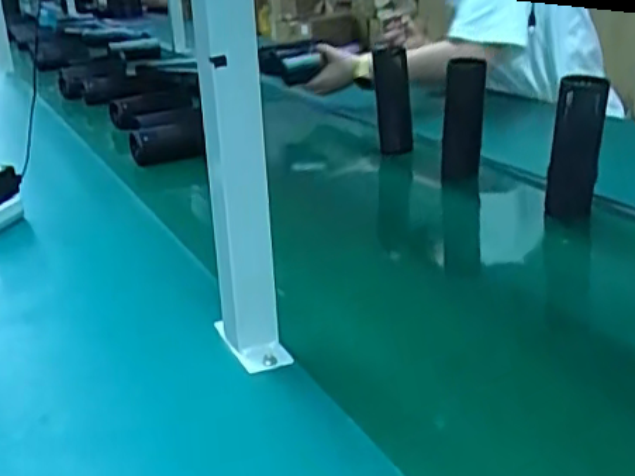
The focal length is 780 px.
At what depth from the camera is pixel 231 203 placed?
69.8 cm

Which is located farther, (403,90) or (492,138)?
(492,138)

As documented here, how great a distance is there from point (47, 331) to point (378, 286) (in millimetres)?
868

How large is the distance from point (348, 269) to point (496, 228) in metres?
0.330

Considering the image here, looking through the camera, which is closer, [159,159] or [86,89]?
[159,159]

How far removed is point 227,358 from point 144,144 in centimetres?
66.2

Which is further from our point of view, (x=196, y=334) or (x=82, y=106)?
(x=82, y=106)

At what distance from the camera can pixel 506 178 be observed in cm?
150.7

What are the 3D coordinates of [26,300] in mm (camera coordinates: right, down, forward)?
(-309, 67, 824)

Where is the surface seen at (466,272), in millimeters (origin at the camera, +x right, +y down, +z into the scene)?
(250, 58, 1326)

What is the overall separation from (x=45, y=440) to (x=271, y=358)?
0.610 ft

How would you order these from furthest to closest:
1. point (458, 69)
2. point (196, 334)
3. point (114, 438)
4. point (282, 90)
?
point (282, 90) > point (458, 69) > point (196, 334) > point (114, 438)

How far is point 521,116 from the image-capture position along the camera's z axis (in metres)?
1.609

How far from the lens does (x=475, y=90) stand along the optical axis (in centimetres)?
108.5

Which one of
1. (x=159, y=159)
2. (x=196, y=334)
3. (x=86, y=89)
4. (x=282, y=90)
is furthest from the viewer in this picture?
(x=86, y=89)

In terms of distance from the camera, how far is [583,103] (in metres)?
0.919

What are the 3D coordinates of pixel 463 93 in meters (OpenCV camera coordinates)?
(0.199, -0.196, 1.073)

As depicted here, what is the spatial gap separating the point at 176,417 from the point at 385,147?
77.8cm

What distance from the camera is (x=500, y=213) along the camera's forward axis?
1.557 metres

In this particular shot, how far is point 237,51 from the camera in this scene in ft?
1.880

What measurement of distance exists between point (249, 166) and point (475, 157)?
544mm

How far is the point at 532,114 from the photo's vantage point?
1.617 meters

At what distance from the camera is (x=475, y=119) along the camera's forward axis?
111.6cm
